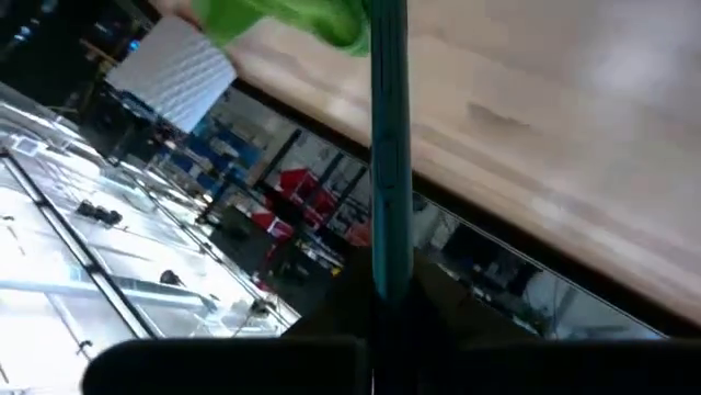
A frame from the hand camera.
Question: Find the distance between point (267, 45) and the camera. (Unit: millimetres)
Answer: 389

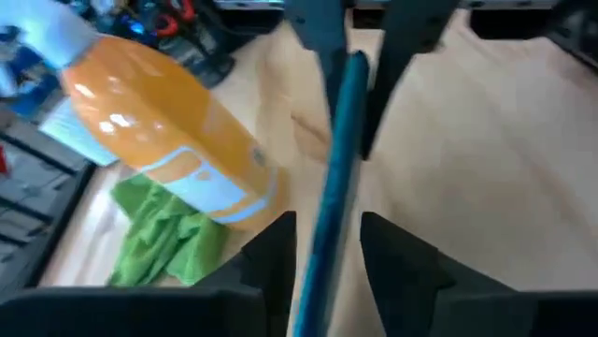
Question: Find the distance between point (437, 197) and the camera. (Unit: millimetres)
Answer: 229

